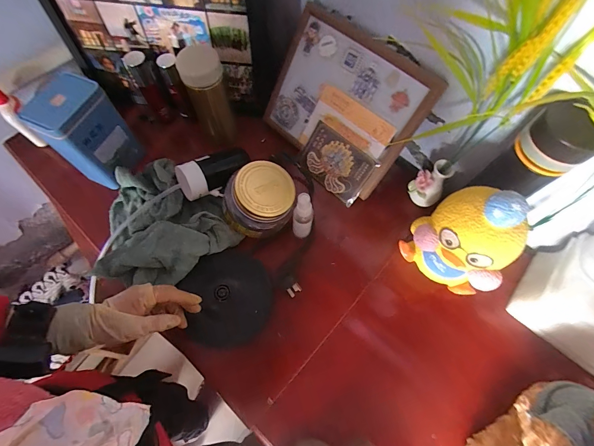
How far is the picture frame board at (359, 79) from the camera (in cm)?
53.4
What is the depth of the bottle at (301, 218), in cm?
47.5
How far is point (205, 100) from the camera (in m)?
0.520
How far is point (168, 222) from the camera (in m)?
0.472
